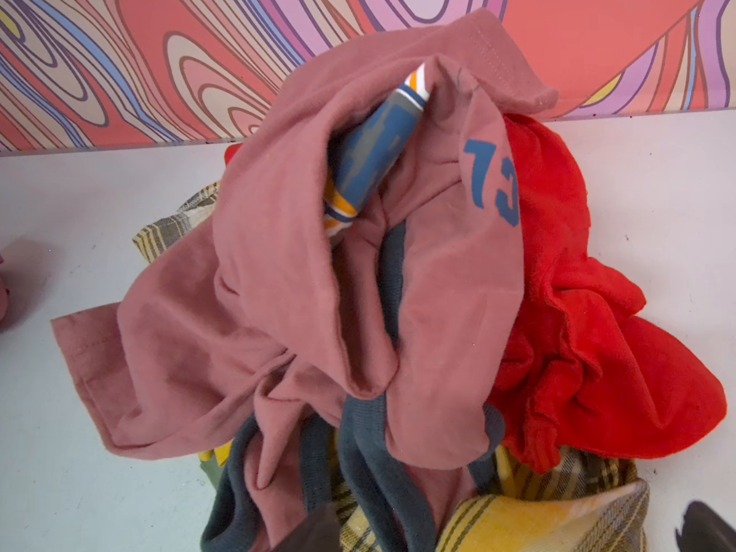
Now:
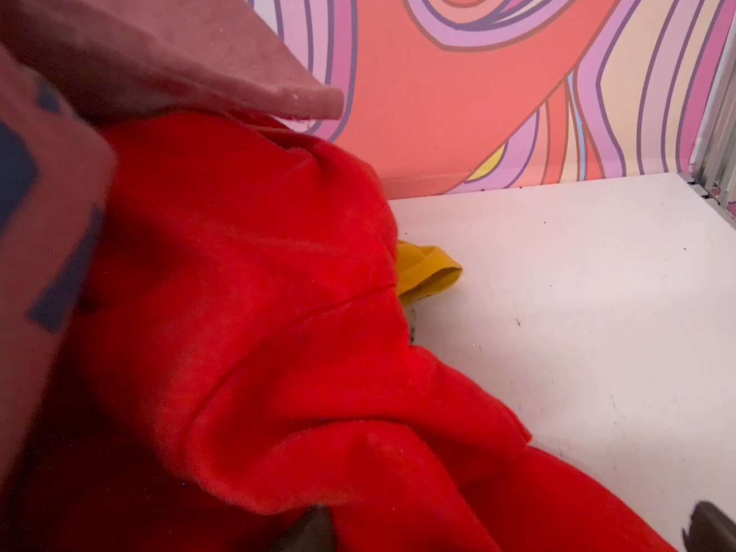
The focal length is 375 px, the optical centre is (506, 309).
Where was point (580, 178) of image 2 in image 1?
[684, 106]
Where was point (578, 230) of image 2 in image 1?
[678, 164]
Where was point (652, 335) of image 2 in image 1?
[725, 255]
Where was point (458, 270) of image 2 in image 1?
[584, 194]
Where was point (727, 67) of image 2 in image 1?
out of view
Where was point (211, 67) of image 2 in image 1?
[510, 93]
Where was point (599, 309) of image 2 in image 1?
[688, 232]
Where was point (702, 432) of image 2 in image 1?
out of view
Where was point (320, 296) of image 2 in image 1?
[573, 227]
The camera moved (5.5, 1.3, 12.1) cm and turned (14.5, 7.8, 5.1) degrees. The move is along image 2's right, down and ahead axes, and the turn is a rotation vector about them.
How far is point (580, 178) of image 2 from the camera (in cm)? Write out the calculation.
Match in image 1: (684, 106)
Lens distortion: small, but non-square pixels can throw off triangulation
Depth by eye: about 42.8 cm
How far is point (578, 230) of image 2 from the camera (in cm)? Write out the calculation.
Match in image 1: (678, 164)
Lens distortion: small, but non-square pixels can throw off triangulation
Depth by eye: about 32.9 cm
